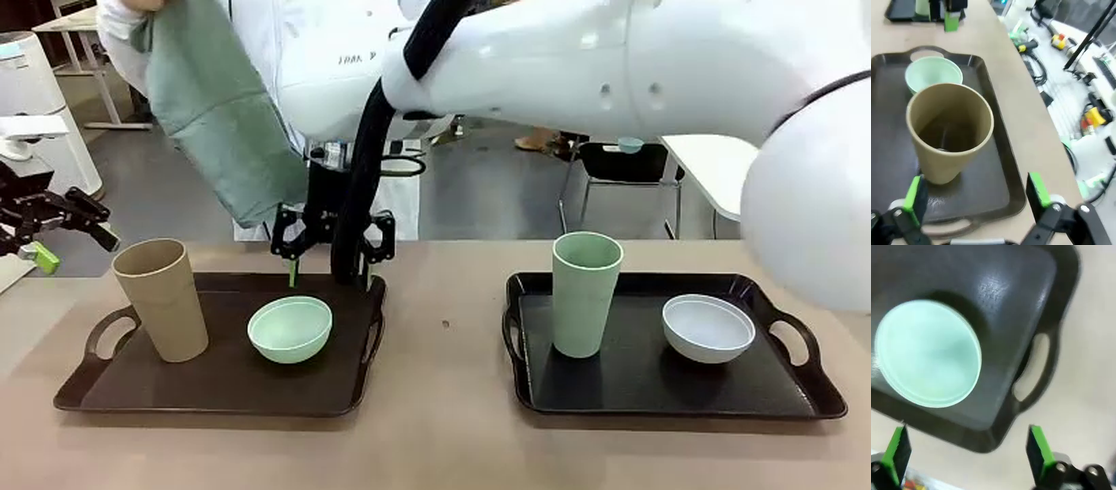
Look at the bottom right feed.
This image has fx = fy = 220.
Q: camera to the mint bowl seen at (929, 351) distance pls
(1) 535 millimetres
(2) 260 millimetres
A: 2
Q: Does the mint bowl seen at (929, 351) measure less than 70 millimetres from side to side?
(1) No
(2) Yes
A: 1
